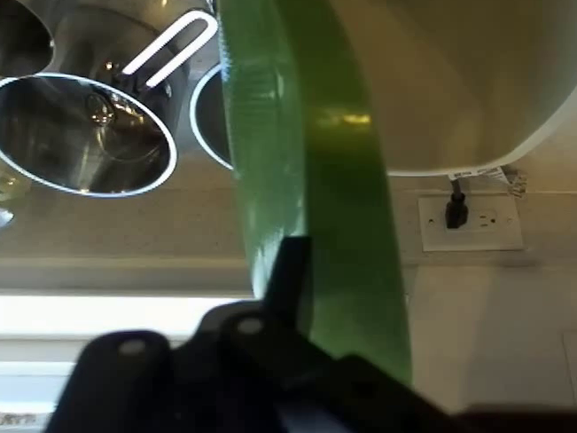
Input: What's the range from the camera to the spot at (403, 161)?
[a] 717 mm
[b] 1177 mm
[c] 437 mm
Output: [c]
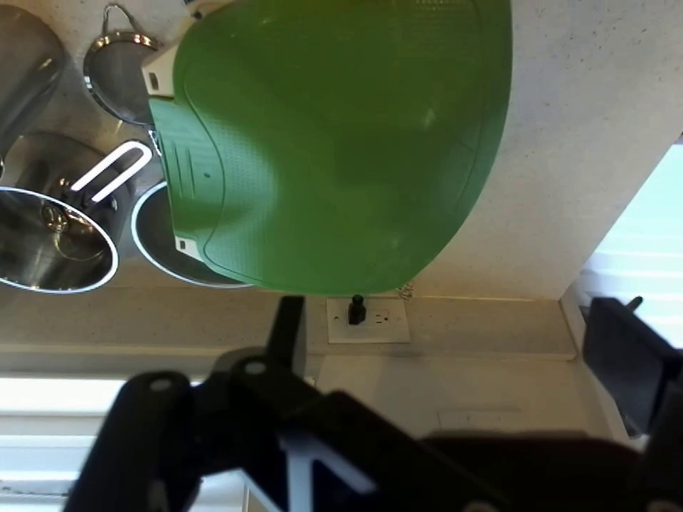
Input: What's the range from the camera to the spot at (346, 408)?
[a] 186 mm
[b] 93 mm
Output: [b]
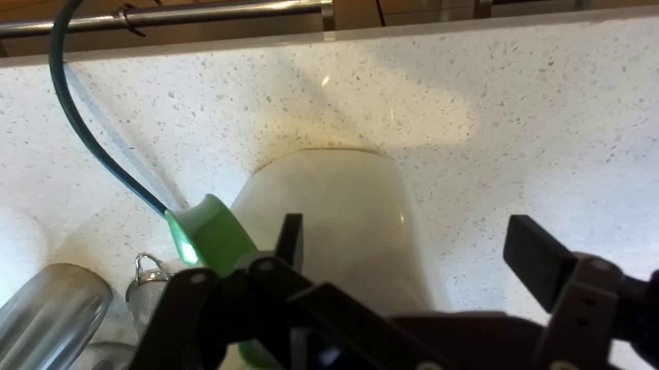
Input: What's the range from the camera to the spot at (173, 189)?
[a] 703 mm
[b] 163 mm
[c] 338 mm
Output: [c]
